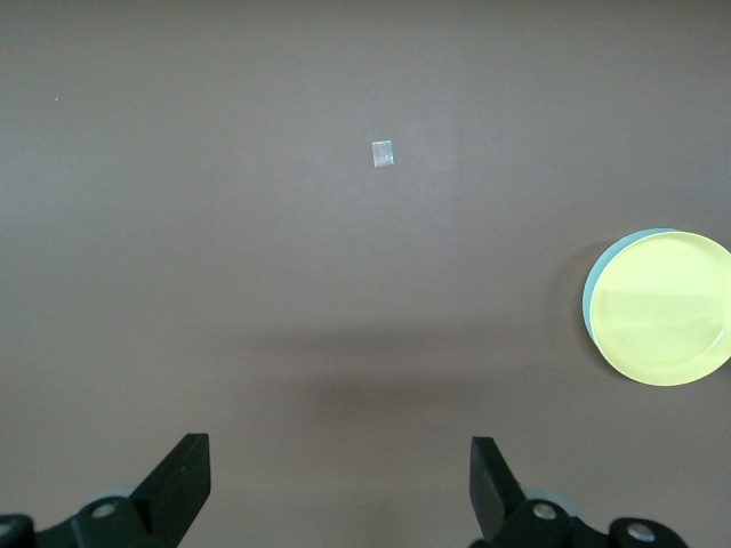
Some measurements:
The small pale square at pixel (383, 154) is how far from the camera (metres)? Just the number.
0.540
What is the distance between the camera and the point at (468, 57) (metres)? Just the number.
0.520
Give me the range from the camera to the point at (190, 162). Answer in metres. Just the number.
0.553
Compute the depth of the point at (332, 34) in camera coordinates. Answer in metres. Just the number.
0.524
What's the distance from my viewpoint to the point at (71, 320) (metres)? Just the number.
0.589
